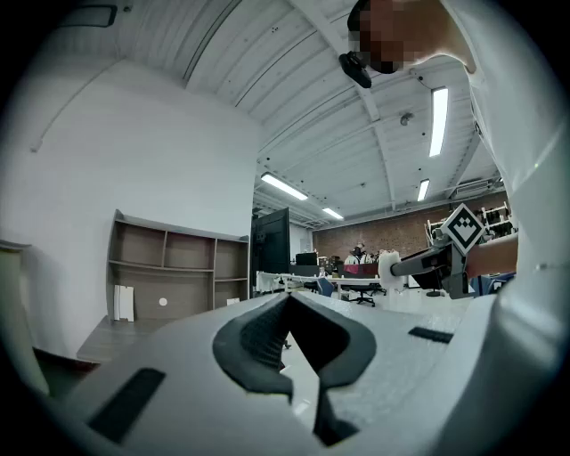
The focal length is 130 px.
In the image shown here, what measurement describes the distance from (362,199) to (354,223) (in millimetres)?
1279

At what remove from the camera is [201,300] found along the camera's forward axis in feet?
2.55

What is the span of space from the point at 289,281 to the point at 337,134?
337.9cm

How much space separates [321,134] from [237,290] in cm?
231.1

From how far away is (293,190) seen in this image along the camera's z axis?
8.339ft

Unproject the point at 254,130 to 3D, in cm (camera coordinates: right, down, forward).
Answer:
(-39.0, -119.8, 145.0)

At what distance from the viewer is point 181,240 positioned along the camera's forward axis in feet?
2.51

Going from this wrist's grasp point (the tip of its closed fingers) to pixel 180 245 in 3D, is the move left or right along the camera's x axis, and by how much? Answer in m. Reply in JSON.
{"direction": "left", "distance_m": 0.708}

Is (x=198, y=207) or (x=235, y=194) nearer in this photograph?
(x=198, y=207)

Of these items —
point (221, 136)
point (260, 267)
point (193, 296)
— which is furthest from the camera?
point (260, 267)

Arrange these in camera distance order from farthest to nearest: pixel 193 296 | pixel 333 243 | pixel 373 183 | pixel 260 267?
pixel 333 243 → pixel 373 183 → pixel 260 267 → pixel 193 296

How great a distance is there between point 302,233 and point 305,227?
11.38 inches

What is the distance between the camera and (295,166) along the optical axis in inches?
101.51

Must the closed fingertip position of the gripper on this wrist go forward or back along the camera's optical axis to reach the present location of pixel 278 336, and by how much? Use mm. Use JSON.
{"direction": "back", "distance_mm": 25}

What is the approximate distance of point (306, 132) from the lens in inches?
69.96

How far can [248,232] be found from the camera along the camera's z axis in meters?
1.17

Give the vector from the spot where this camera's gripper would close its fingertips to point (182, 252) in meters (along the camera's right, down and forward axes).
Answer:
(-0.697, 0.124, 0.647)

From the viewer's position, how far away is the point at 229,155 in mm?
1142

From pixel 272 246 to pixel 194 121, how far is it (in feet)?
4.91

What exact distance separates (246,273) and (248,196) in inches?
27.94

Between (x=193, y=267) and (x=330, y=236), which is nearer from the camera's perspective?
(x=193, y=267)

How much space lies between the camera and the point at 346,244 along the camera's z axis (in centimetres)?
503.3

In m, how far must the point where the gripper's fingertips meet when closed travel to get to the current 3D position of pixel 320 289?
2.10

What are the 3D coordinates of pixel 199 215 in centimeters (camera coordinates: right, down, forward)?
(-62.8, -7.3, 87.6)

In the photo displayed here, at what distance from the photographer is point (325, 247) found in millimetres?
5432

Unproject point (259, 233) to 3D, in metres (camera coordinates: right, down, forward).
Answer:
(-0.310, 0.094, 1.586)

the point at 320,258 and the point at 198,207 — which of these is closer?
the point at 198,207
